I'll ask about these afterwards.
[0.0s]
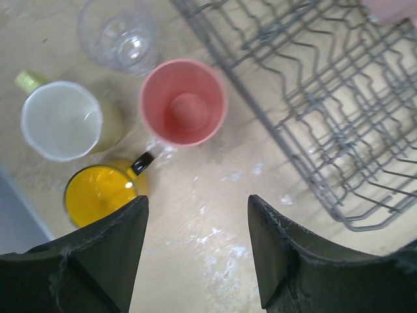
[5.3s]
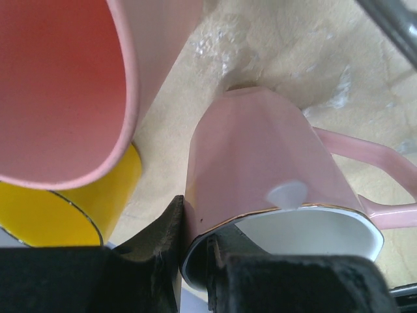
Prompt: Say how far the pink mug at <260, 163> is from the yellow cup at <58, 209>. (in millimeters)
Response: 207

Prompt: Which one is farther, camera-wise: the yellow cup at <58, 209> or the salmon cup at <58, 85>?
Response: yellow cup

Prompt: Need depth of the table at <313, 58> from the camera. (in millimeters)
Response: 162

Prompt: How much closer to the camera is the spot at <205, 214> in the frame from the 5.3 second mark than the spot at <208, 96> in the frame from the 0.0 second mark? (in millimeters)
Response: 242

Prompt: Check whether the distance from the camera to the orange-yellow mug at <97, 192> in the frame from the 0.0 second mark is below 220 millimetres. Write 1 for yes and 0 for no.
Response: 0

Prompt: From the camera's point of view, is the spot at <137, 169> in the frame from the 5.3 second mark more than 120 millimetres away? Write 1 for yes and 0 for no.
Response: 1

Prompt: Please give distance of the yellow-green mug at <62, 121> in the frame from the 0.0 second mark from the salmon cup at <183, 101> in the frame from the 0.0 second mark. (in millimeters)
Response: 163

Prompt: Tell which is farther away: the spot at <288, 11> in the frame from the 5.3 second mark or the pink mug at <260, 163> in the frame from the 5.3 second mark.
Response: spot at <288, 11> in the frame from the 5.3 second mark

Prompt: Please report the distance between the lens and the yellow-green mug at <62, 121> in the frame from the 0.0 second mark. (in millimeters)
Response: 314

